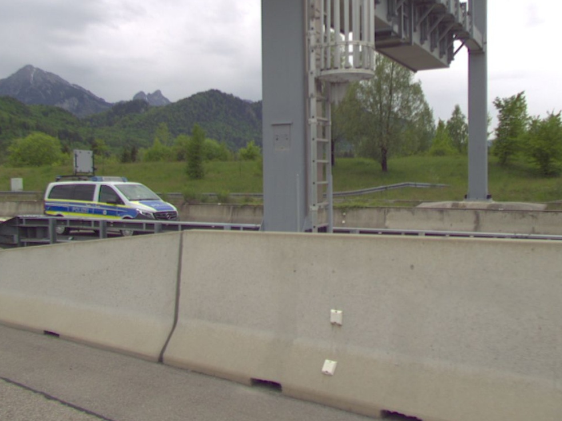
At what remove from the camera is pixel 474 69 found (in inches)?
807

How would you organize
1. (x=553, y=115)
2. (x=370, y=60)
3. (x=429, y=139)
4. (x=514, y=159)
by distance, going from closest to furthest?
1. (x=370, y=60)
2. (x=553, y=115)
3. (x=514, y=159)
4. (x=429, y=139)

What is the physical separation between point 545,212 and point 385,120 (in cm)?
2863

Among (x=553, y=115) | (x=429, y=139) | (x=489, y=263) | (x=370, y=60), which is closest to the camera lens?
(x=370, y=60)

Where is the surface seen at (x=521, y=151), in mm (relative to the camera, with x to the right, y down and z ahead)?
(21284, -5114, 49308)

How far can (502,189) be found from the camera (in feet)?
125

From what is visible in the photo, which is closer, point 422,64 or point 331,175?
point 331,175

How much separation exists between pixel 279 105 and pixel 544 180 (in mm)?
40766

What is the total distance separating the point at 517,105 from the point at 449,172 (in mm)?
8528

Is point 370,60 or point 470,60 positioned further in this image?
point 470,60

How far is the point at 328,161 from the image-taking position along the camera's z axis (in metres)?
7.74

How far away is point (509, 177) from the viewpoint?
153 feet

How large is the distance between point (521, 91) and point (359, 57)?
46.8 metres

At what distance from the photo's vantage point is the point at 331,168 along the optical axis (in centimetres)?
767

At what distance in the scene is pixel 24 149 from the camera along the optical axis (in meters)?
81.0

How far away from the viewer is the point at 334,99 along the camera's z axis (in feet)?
25.2

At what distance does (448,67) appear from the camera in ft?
60.8

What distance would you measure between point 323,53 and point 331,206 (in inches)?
79.5

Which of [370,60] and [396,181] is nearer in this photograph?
[370,60]

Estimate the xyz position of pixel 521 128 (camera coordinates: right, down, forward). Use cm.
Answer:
(2119, -705, 4908)

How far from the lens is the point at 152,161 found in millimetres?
74871

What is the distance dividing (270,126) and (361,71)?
1412 mm

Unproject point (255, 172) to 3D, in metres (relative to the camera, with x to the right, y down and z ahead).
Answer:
(-2.50, -3.72, 56.53)
